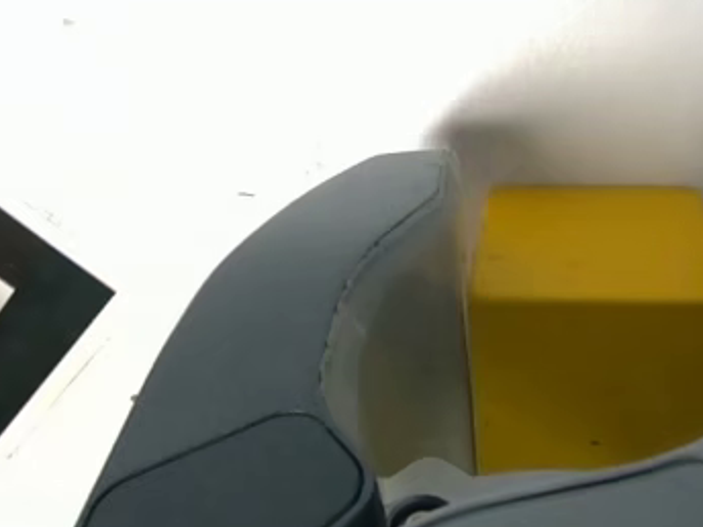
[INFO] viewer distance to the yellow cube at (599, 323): 11.6 cm
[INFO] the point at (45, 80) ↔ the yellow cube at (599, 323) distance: 11.8 cm
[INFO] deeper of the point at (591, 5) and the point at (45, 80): the point at (45, 80)
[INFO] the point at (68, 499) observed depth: 23.4 cm
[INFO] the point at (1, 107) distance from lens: 17.2 cm
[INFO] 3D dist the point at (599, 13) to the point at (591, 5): 0.2 cm
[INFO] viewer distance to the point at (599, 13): 13.1 cm
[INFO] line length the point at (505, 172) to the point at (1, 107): 10.4 cm
